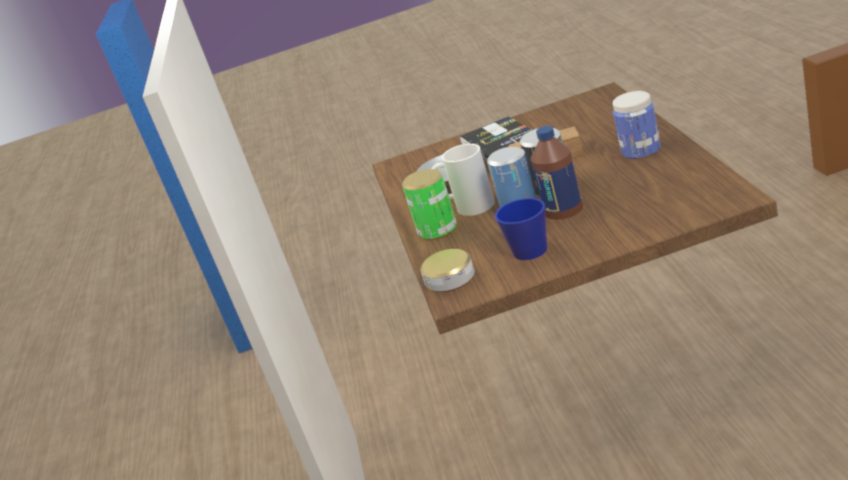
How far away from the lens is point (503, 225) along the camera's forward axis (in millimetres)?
1571

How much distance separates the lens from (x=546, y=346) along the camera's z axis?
255.6 centimetres

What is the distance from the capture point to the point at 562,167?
1.645 meters

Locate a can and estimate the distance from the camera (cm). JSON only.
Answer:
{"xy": [429, 204], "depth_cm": 171.9}

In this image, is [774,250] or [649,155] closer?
[649,155]

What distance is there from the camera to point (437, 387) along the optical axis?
2.532 metres

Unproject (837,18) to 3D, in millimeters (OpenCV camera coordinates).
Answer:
(1687, -904, 3973)

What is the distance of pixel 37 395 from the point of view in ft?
10.133

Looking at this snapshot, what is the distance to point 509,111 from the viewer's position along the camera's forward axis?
4087mm

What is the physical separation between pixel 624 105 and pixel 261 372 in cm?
149.8

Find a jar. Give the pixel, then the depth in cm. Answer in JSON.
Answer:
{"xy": [636, 125], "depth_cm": 177.0}

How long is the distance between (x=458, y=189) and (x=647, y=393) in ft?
2.684

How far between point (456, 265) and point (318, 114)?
3.295 meters

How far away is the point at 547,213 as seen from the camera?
5.578 ft

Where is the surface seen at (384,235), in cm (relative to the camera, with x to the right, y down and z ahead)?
(-13.8, -1.6, 339.4)

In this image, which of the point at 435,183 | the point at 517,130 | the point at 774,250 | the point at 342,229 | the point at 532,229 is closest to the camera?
the point at 532,229

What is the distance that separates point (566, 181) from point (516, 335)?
104.4cm

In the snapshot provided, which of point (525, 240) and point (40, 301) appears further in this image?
point (40, 301)

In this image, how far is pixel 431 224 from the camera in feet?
5.699
